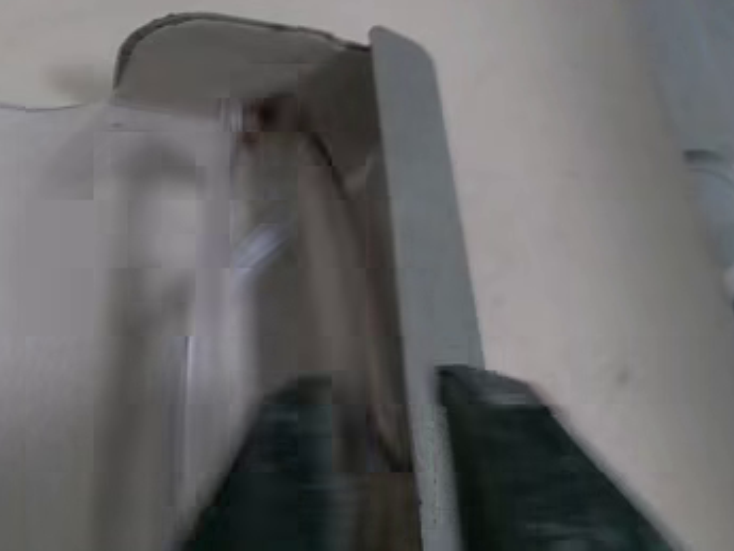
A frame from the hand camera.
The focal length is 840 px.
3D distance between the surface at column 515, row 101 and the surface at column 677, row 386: 7.1 centimeters
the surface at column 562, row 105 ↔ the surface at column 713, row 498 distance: 9.1 centimeters
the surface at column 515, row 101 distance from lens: 19.1 centimeters
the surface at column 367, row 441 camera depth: 9.8 centimeters
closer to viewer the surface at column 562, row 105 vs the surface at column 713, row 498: The surface at column 713, row 498
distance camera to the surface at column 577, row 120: 19.5 centimeters
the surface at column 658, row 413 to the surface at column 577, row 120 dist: 7.0 centimeters
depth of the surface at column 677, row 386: 16.6 centimeters
